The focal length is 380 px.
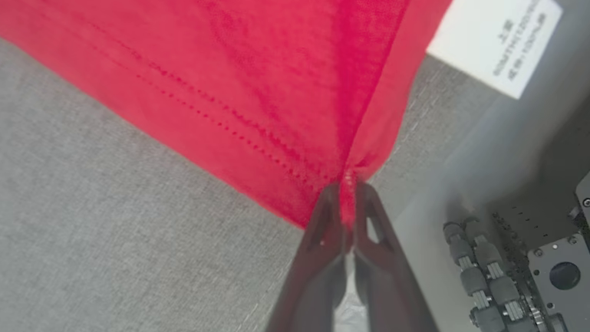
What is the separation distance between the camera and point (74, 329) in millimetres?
158

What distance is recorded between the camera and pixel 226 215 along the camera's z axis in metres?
0.139

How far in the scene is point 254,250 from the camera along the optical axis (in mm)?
142

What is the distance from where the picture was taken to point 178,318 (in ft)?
0.499

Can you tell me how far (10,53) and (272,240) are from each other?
107 millimetres

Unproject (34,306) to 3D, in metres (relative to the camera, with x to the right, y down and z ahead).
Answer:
(-0.100, 0.054, 0.158)

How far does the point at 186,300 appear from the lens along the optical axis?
15.0cm

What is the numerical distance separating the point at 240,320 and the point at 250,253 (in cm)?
3.0

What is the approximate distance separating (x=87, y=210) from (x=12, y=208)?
0.095ft

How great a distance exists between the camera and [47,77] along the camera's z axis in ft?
0.448

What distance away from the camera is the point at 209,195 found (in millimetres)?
138

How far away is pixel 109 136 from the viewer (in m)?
0.138

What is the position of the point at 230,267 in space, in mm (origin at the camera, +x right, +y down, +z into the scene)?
(-23, 38, 145)

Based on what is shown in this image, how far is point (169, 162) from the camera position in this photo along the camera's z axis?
138 millimetres

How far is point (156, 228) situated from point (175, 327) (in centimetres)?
4.2

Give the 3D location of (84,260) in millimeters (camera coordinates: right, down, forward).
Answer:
(-77, 35, 150)
